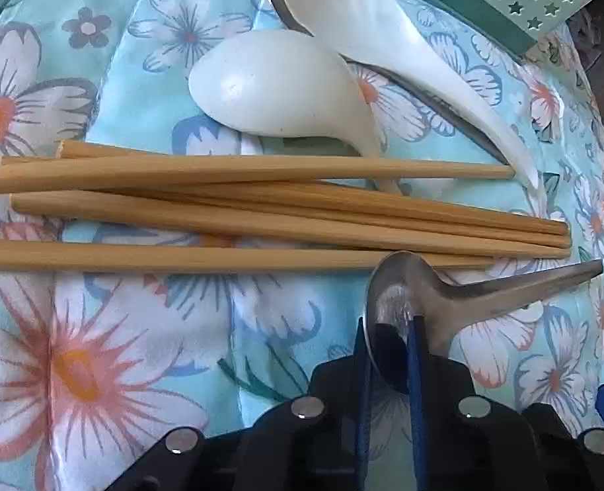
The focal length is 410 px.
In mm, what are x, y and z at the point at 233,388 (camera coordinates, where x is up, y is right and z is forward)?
(-34, -18, 93)

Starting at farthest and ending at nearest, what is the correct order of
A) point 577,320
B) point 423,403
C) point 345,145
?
point 577,320, point 345,145, point 423,403

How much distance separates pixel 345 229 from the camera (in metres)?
0.115

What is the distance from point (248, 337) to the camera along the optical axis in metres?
0.100

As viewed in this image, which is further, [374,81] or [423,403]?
[374,81]

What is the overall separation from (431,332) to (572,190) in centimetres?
15.2

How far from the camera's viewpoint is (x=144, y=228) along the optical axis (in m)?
0.098

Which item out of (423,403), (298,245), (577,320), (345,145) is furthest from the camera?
(577,320)

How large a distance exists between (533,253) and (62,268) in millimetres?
168

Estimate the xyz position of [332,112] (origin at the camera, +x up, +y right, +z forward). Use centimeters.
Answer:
(4.0, 0.8, 11.9)

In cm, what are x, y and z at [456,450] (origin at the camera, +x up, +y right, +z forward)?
(-3.9, 2.7, 6.6)

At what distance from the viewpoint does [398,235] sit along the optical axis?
0.123 m

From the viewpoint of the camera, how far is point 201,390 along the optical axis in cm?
8.9

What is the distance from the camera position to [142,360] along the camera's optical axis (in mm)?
86

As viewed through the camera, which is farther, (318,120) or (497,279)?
(497,279)

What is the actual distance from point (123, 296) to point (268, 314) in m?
0.038

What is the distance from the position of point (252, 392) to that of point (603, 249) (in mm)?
222

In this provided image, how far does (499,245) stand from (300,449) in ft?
0.364

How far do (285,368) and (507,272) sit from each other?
0.102 m

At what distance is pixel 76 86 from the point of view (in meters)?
0.104

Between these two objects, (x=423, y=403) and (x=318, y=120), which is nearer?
(x=423, y=403)

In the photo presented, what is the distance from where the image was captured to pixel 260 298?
4.18 inches

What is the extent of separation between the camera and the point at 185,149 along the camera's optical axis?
0.367ft
